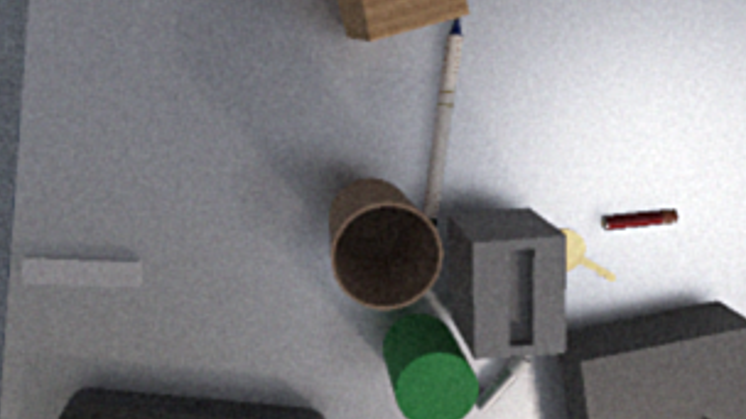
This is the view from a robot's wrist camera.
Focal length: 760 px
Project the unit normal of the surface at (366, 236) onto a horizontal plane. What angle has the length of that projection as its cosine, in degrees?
90°
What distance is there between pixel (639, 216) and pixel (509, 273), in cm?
11 cm
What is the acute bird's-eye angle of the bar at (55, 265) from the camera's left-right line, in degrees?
4°
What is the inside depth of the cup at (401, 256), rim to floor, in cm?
8 cm
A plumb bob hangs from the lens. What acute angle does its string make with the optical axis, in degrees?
15°
